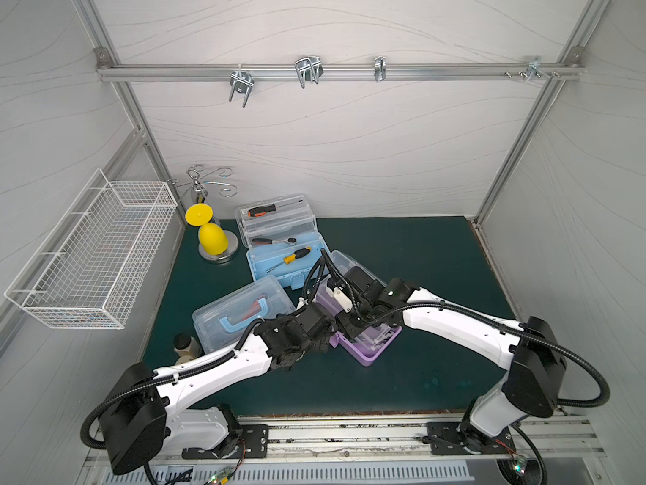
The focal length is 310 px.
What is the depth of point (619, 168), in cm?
70.0
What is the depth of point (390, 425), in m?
0.784
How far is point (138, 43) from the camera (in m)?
0.794
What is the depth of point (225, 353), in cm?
49.9
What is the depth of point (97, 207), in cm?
72.9
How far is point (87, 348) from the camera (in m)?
0.728
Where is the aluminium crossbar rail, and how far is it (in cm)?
(340, 70), 80.5 cm
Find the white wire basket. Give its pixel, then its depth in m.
(92, 267), 0.698 m
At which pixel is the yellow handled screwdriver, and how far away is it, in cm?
(298, 254), 109.0 cm
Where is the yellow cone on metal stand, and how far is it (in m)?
(215, 243), 0.964 m
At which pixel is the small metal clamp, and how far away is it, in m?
(380, 72), 0.796 m
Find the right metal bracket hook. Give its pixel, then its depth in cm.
(534, 67), 78.6 cm
